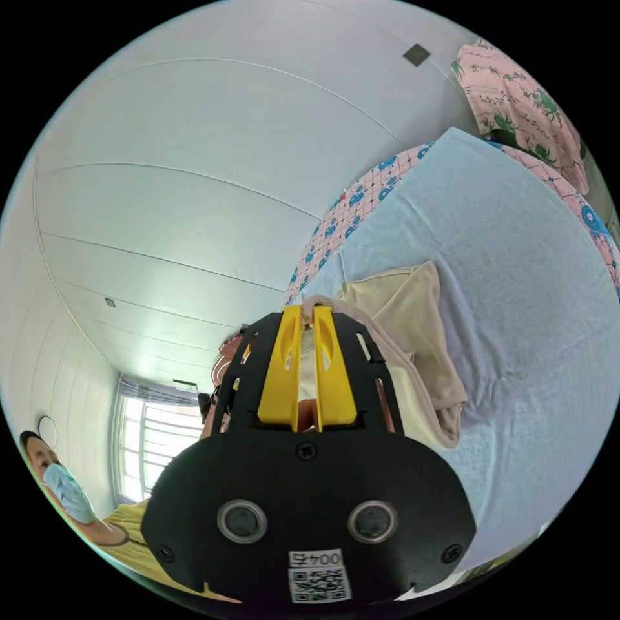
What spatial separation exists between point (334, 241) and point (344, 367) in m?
0.658

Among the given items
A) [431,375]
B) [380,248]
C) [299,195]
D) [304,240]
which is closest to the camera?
[431,375]

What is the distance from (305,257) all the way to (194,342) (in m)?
1.413

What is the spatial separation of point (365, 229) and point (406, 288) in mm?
280

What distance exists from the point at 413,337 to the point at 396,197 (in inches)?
14.57

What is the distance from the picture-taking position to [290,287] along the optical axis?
969mm

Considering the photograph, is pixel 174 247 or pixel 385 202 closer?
pixel 385 202

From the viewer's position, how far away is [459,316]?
0.736 ft

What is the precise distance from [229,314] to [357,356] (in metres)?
1.384

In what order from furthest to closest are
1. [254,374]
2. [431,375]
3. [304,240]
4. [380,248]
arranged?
[304,240], [380,248], [431,375], [254,374]

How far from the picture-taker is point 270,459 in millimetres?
42

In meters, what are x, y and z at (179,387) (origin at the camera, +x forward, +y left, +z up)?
(2.331, 2.131, -1.203)

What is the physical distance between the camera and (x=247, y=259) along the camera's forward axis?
950 mm

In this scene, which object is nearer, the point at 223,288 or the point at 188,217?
the point at 188,217

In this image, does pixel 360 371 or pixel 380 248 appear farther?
pixel 380 248

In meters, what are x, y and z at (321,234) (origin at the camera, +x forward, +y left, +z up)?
(0.769, -0.053, 0.359)

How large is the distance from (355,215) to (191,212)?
76.2cm

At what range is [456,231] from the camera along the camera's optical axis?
240mm

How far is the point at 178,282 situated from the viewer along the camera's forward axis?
98.6 cm

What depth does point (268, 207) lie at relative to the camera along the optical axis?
0.739 m

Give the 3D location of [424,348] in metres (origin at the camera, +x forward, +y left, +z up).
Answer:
(0.249, -0.182, -0.056)

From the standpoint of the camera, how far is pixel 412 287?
28.6cm

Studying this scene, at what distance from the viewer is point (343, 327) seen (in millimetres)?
97
